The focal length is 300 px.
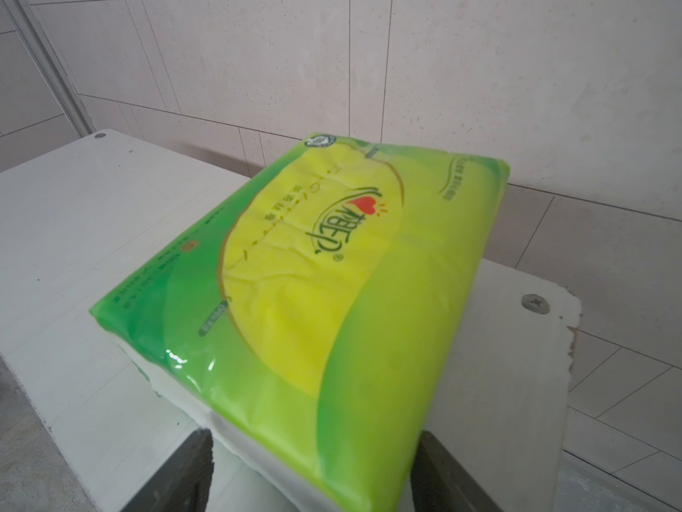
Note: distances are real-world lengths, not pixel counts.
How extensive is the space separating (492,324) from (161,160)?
321 mm

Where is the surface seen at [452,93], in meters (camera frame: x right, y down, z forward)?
(0.091, -0.126, 0.268)

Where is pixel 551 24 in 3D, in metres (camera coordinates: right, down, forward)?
(0.138, -0.143, 0.225)

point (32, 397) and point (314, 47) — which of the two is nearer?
point (32, 397)

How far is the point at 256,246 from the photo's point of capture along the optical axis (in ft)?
0.339

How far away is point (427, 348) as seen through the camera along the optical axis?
8.0 centimetres

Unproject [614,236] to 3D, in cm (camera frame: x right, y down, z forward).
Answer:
(21.8, -1.3, 26.8)

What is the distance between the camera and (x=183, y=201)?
23.9 cm

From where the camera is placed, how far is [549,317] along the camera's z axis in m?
0.156

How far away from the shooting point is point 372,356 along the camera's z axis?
76mm

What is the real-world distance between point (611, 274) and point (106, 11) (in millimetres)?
672

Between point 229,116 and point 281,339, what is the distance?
401 mm

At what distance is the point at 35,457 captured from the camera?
0.405 metres

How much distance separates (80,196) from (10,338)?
5.80 inches

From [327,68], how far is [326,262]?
27.0 cm

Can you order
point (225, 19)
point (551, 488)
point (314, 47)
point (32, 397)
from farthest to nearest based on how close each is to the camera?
point (225, 19) → point (314, 47) → point (32, 397) → point (551, 488)

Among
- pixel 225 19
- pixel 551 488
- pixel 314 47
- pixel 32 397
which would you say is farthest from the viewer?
pixel 225 19

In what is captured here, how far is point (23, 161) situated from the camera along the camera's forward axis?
563mm

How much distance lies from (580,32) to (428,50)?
0.095 m

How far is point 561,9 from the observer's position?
220mm

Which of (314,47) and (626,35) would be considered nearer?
(626,35)

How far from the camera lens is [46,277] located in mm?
182
